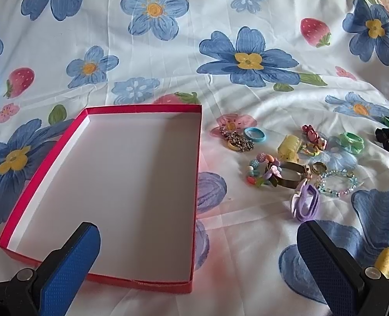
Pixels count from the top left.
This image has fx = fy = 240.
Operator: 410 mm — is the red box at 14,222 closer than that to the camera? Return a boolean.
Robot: True
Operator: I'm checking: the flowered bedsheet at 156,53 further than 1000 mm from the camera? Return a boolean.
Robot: False
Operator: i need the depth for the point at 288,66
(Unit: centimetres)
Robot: Roughly 58.8 cm
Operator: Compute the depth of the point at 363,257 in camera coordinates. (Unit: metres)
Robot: Roughly 0.179 m
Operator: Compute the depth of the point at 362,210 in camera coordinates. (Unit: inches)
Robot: Roughly 8.7 in
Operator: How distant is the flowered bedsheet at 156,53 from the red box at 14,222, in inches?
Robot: Roughly 20.8 in
